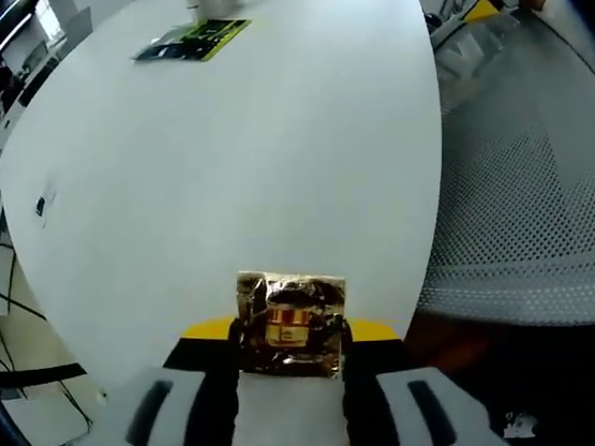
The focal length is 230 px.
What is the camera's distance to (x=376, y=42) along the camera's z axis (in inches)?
8.10

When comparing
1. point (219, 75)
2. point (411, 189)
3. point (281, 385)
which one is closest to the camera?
point (281, 385)

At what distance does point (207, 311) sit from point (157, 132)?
0.15m

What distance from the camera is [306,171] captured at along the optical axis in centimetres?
14.8

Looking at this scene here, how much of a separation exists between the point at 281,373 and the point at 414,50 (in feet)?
1.22

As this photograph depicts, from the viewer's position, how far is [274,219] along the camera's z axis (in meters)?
0.14

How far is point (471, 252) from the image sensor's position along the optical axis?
11.7cm

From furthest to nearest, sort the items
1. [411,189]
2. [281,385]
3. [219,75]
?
1. [219,75]
2. [411,189]
3. [281,385]

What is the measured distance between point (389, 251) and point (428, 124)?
0.13 meters

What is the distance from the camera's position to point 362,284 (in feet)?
0.42

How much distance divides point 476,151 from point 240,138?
20.8cm

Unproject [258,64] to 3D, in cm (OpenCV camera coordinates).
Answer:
(-3.7, -15.6, 18.2)

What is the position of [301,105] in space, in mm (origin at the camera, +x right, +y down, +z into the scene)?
(4, -94, 165)

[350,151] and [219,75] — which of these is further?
[219,75]

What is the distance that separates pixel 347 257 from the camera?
0.13 m

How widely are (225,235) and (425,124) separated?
0.615ft

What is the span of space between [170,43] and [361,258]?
34.8 centimetres

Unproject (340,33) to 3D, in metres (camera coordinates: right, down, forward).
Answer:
(0.056, -0.238, 0.207)

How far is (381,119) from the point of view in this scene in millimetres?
164

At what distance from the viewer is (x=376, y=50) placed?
198 mm

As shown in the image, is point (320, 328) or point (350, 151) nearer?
point (320, 328)

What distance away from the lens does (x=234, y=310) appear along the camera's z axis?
0.12 meters

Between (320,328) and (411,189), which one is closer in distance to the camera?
(320,328)
